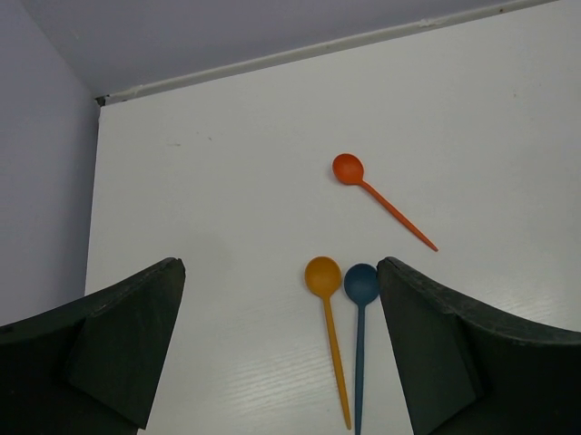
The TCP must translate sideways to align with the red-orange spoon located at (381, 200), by 12.0cm right.
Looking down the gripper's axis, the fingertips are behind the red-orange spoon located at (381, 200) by 22.5cm.
